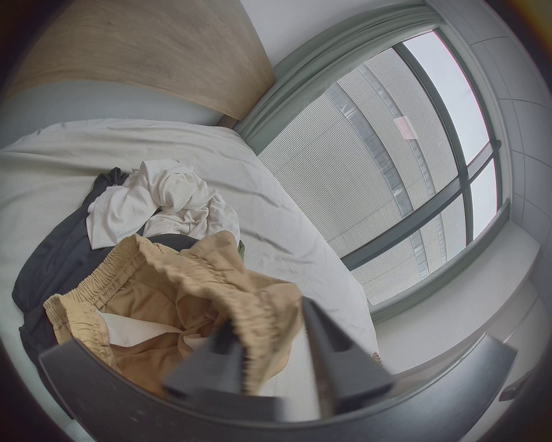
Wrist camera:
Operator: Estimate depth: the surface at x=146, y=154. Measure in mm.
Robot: 275 millimetres
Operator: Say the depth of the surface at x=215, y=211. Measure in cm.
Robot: 30.7 centimetres
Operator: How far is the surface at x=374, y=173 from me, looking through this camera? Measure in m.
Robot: 1.090 metres
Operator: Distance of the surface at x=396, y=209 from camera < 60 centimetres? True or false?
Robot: false
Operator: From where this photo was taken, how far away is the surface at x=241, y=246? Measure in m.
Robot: 0.366 metres
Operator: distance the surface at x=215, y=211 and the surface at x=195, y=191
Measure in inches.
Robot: 2.5 inches
